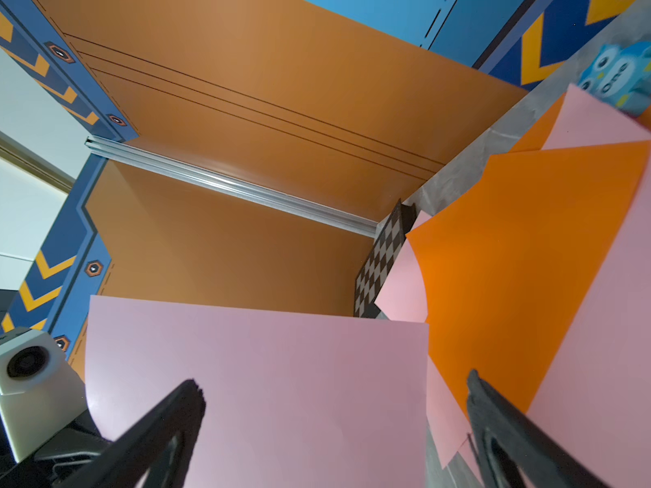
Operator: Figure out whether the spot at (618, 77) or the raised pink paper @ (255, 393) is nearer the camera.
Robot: the raised pink paper @ (255, 393)
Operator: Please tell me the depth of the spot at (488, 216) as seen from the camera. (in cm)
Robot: 37.3 centimeters
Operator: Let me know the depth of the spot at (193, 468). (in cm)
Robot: 16.0 centimeters
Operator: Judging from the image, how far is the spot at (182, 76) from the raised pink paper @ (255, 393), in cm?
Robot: 57.6 centimeters
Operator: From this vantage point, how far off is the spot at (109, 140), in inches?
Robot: 33.9 inches
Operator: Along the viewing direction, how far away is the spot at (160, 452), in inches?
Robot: 3.1 inches
